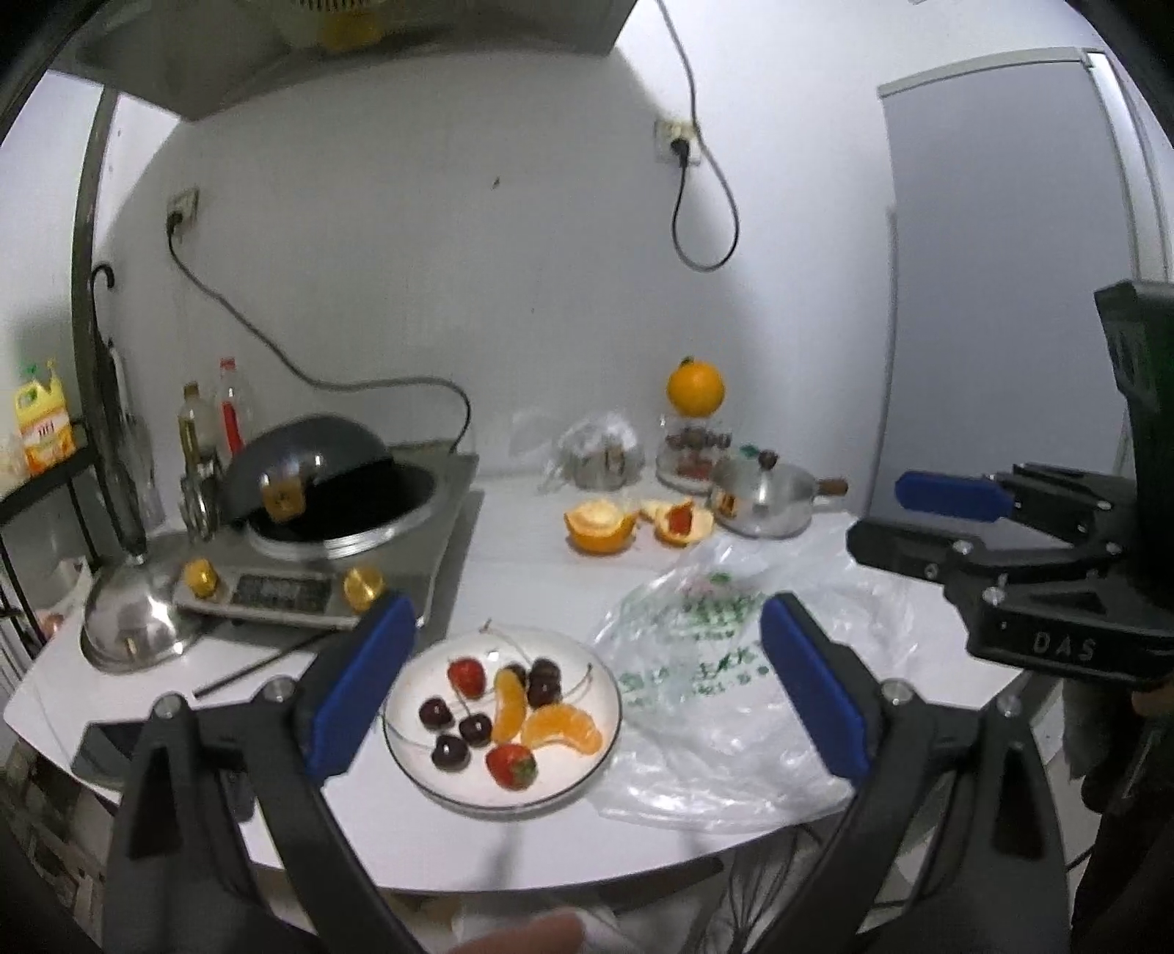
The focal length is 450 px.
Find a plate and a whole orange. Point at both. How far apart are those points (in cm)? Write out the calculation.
Plate: pixel (499, 643), depth ≈ 38.2 cm
Whole orange: pixel (695, 389), depth ≈ 67.9 cm
Difference across the image ≈ 37.9 cm
Depth difference = 67.9 - 38.2 = 29.7 cm
Distance = √(difference across the image² + depth difference²) = √(37.9² + 29.7²) = 48.2 cm
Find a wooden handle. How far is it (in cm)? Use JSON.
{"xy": [829, 488], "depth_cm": 61.4}
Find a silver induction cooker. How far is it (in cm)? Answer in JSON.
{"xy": [275, 577], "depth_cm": 37.0}
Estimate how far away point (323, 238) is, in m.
0.620
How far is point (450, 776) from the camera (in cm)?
25.9
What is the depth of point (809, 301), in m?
0.813
